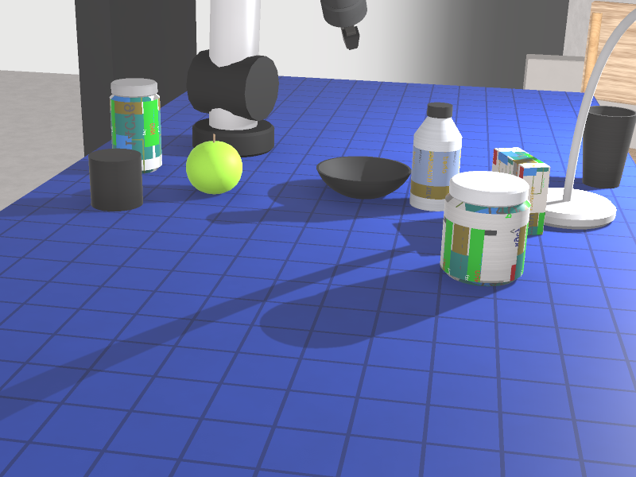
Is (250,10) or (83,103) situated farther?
(83,103)

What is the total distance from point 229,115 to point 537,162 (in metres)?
0.48

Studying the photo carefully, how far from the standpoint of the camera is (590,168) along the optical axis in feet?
4.00

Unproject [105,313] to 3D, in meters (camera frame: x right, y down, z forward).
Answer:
(-0.188, 0.066, 0.818)

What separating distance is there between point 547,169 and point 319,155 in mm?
413

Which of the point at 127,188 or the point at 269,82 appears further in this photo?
the point at 269,82

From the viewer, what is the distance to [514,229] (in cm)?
87.8

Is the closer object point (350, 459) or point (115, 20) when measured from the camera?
point (350, 459)

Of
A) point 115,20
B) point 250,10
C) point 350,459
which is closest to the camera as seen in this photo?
point 350,459

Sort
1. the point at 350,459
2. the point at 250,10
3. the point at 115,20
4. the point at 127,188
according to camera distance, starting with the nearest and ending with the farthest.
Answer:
the point at 350,459
the point at 127,188
the point at 250,10
the point at 115,20

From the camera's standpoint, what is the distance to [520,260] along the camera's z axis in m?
0.90

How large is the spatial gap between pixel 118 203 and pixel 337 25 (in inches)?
25.11

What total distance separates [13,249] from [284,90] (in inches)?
36.26

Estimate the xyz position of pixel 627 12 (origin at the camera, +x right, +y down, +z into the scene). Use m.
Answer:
(0.832, -0.608, 2.491)

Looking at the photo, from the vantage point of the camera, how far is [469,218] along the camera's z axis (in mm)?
875

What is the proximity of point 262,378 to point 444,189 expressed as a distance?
1.533 ft

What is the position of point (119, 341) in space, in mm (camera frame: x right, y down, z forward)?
(-164, 85, 768)

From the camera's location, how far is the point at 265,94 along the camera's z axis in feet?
4.35

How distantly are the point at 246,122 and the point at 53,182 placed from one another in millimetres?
292

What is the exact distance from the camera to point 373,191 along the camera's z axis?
1.12 m

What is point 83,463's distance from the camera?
601 mm

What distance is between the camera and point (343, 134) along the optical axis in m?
1.47

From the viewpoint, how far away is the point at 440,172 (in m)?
1.10
